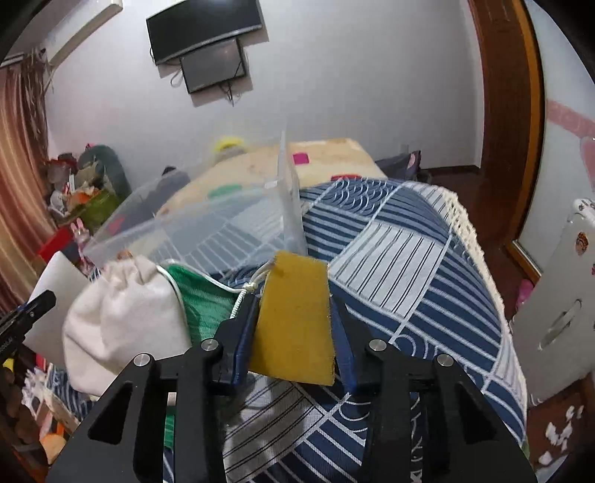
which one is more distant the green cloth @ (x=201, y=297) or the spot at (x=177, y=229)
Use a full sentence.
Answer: Measured from the camera, the farther of the green cloth @ (x=201, y=297) and the spot at (x=177, y=229) is the spot at (x=177, y=229).
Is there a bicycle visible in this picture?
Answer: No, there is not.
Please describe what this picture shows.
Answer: The picture shows a black gripper holding a yellow block-shaped object above a bed with a blue and white patterned cover, with a clear plastic container, cream and green fabric, and a wall-mounted screen also in the room.
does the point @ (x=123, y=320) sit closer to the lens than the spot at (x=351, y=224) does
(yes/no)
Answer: yes
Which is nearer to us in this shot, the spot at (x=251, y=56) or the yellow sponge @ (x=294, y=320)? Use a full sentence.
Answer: Looking at the spot at (x=251, y=56) and the yellow sponge @ (x=294, y=320), what sits nearer the lens is the yellow sponge @ (x=294, y=320).
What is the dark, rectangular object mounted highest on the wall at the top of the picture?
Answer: It is a flat-screen television.
